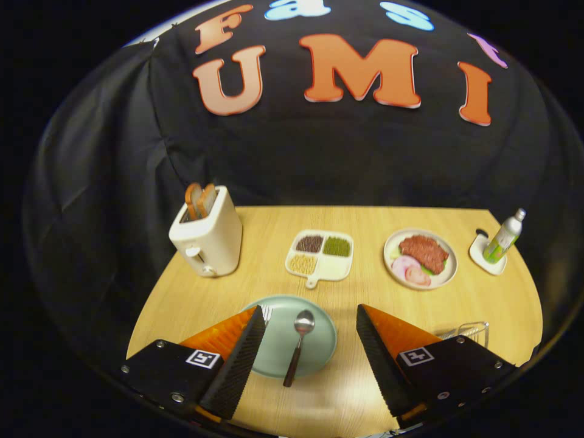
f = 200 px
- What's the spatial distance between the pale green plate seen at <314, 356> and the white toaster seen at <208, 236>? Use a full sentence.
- distance from the pale green plate seen at <314, 356> to the white toaster seen at <208, 236> is roughly 32.9 cm
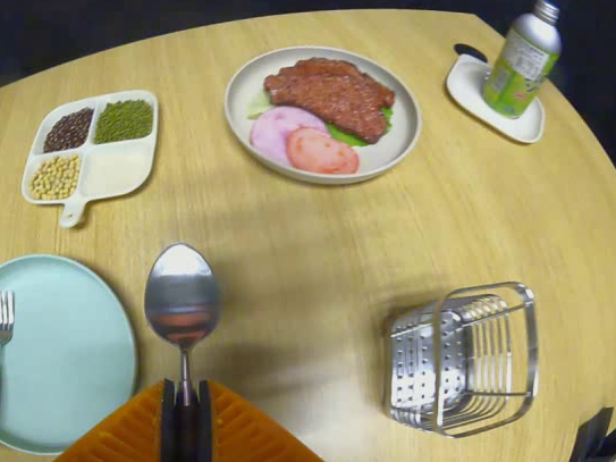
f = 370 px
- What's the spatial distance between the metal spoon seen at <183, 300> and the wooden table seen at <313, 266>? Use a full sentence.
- distance from the metal spoon seen at <183, 300> to the wooden table seen at <313, 266> is roughly 17.2 cm
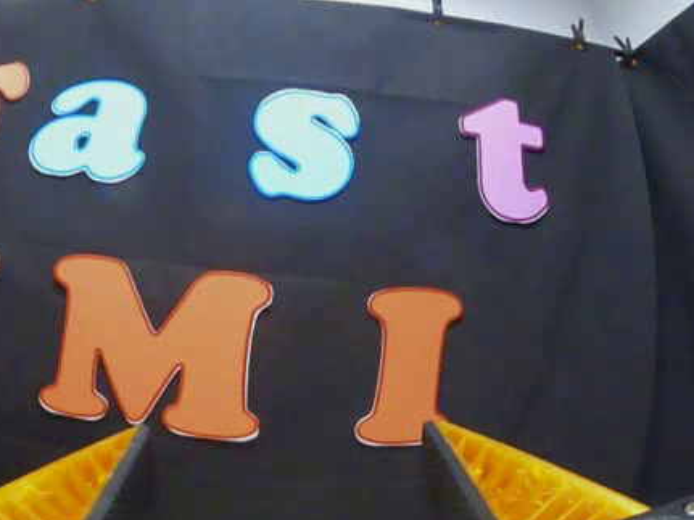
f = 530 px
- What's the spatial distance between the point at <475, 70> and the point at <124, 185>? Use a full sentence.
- distance from the point at <475, 70> to the point at <124, 185> is roughly 70.1 cm
